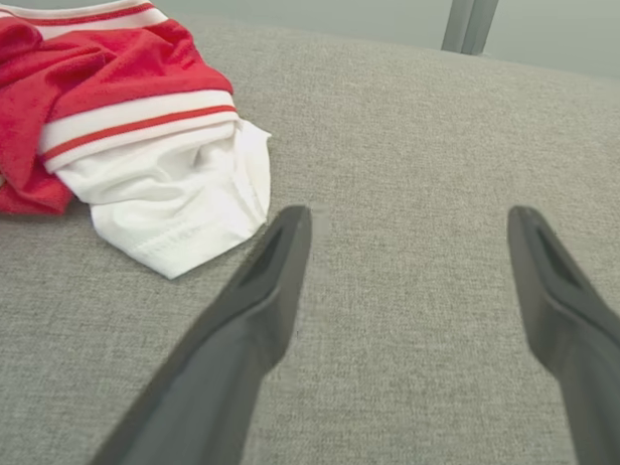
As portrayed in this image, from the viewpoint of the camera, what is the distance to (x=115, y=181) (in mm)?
213

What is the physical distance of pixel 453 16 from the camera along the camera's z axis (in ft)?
2.252

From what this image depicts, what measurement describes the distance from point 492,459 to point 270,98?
0.232 metres

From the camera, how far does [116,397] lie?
6.92 inches

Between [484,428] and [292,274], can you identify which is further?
[484,428]

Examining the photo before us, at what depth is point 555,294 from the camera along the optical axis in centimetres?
7.5

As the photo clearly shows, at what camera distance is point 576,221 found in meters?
0.240

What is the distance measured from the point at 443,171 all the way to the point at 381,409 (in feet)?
0.453

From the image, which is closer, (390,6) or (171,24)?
(171,24)

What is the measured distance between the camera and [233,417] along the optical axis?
7.4 centimetres

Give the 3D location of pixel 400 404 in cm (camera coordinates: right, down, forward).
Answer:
(3.2, 6.0, 17.5)

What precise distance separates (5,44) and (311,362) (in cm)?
17.8

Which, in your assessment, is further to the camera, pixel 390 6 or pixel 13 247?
pixel 390 6

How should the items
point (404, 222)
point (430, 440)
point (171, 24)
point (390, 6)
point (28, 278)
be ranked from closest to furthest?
1. point (430, 440)
2. point (28, 278)
3. point (404, 222)
4. point (171, 24)
5. point (390, 6)

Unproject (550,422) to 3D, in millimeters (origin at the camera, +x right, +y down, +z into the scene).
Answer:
(87, 69, 171)

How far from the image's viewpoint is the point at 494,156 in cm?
27.8

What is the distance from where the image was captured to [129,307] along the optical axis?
197 mm

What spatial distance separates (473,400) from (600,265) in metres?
0.102

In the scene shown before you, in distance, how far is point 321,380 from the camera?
0.592 feet

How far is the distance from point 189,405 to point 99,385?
0.123 m

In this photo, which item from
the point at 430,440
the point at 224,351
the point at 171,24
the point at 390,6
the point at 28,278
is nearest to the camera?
the point at 224,351

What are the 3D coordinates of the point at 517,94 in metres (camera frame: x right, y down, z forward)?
(0.157, -0.105, 0.348)

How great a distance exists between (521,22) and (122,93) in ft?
2.201
